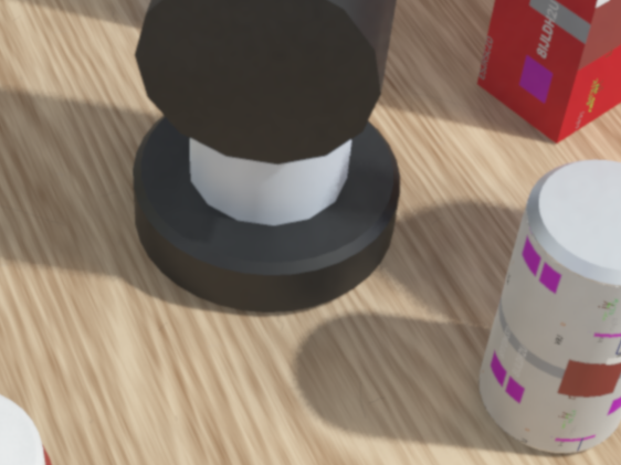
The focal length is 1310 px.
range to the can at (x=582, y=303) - 494 millimetres
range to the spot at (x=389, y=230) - 624 millimetres
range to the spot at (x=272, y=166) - 575 millimetres
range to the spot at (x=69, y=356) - 590 millimetres
